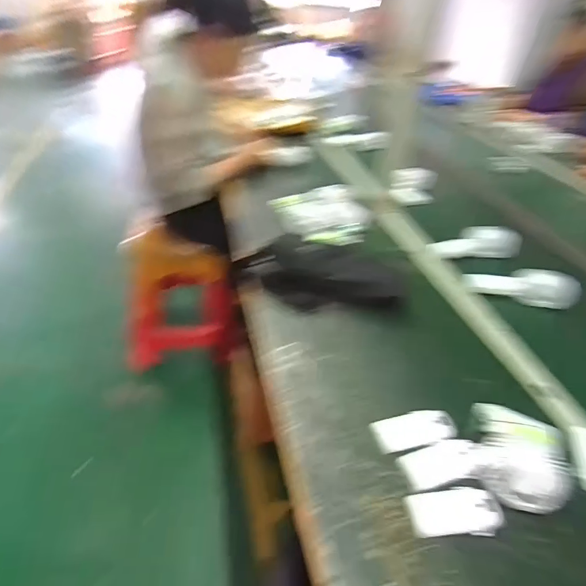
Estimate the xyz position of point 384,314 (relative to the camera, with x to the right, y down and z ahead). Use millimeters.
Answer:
(156, 37, 669)

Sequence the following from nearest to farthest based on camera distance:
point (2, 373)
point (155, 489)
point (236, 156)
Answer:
1. point (155, 489)
2. point (236, 156)
3. point (2, 373)

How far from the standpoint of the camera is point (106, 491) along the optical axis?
3.274 ft

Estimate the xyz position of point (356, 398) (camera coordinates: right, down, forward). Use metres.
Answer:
(0.105, 0.174, 0.645)

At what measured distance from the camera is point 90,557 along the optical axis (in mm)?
933

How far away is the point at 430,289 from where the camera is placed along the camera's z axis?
2.865ft

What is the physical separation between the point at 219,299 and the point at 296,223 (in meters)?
0.552

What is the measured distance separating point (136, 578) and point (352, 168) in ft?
4.959

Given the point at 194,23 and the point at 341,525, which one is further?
the point at 194,23

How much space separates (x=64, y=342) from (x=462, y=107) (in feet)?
8.284

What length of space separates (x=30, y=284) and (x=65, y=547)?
5.121 feet

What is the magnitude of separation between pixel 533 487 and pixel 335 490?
237 millimetres

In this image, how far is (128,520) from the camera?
3.242 feet

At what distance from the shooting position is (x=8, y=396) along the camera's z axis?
1821mm

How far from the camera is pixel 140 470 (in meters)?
1.040

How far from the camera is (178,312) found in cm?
144.2

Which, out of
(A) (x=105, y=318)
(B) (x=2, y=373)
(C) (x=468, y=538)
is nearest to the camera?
(C) (x=468, y=538)

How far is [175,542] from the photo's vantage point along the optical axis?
98.3cm

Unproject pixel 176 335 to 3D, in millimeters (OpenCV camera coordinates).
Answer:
(-436, 160, 1466)

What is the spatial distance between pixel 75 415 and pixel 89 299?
65.0 centimetres

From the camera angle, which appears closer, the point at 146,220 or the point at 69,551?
the point at 69,551

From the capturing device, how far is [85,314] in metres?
2.177
